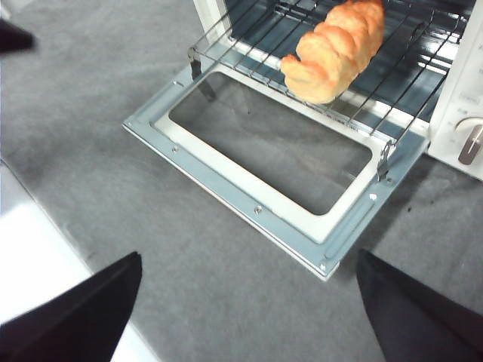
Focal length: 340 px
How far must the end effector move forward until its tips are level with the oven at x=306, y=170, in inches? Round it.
10 in
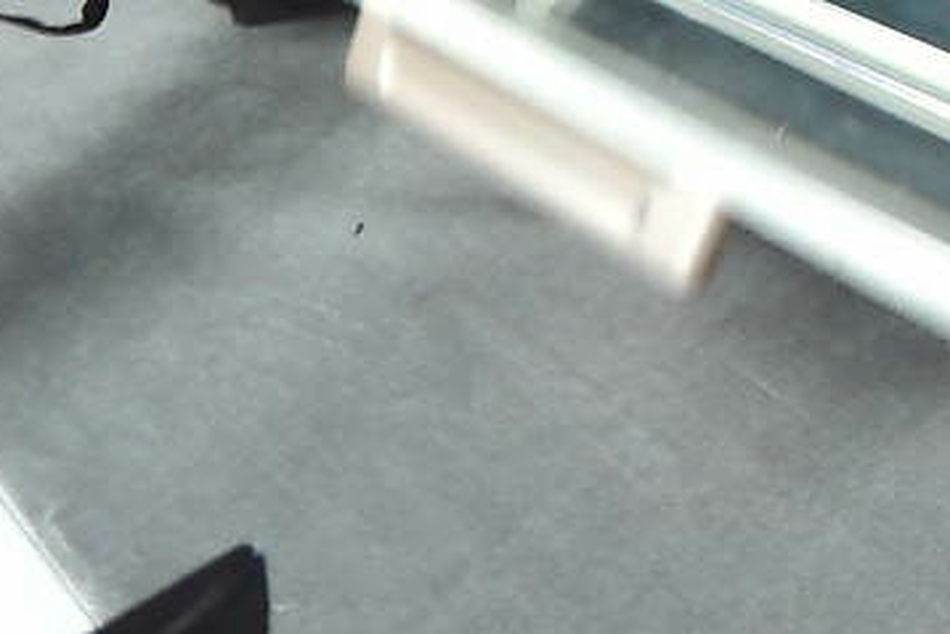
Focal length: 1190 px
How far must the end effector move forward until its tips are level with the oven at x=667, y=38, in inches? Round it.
16 in
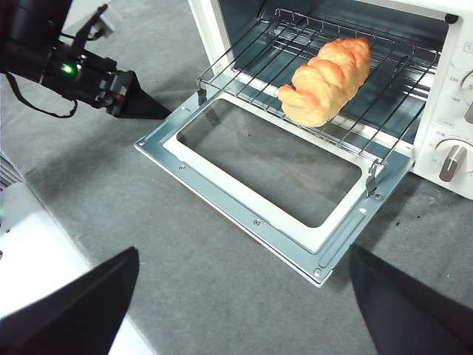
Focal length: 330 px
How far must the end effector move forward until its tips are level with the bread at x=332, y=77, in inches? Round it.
9 in
